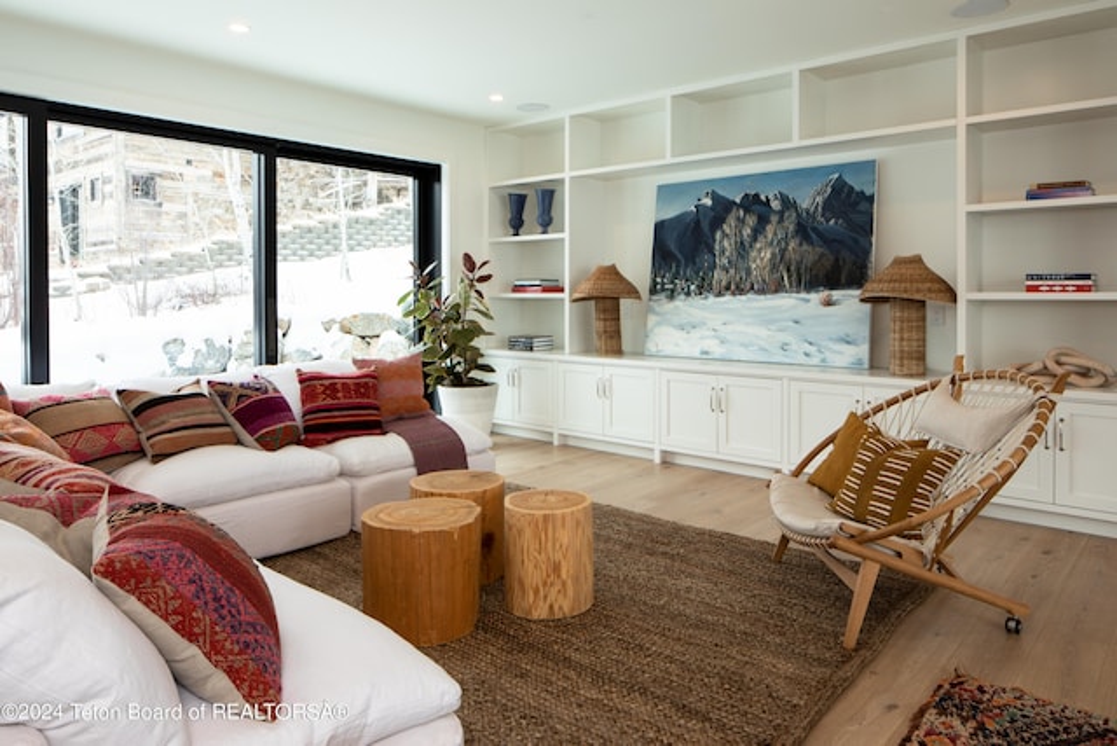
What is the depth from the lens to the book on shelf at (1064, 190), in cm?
396.6
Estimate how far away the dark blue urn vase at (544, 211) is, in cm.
633.2
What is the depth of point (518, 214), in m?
6.477
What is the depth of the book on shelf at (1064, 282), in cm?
397.7
